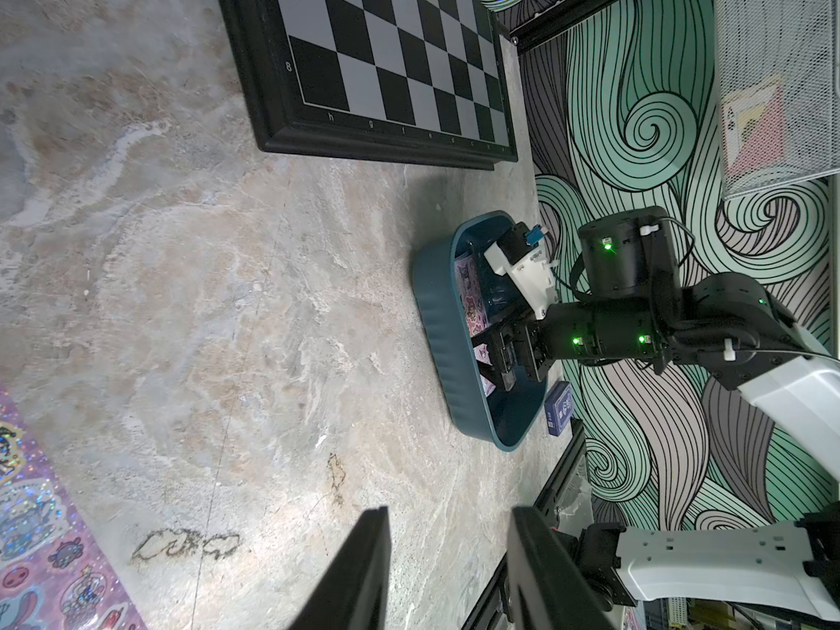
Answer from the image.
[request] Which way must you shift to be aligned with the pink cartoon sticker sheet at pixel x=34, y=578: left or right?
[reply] left
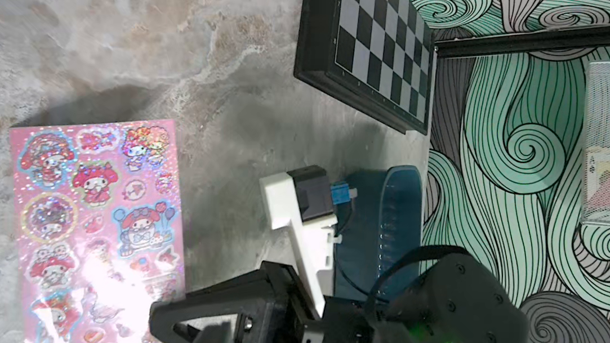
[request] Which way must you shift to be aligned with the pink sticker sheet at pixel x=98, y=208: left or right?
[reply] left
